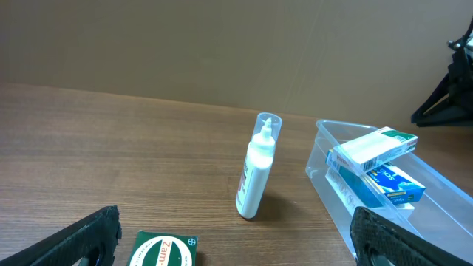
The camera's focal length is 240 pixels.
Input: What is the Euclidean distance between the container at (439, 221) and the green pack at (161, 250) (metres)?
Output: 0.346 metres or so.
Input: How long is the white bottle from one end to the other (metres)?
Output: 0.139 metres or so.
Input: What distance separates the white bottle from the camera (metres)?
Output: Approximately 0.275 metres.
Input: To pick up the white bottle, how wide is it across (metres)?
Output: That'd be about 0.030 metres.
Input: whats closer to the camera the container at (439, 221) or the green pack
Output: Going with the green pack.
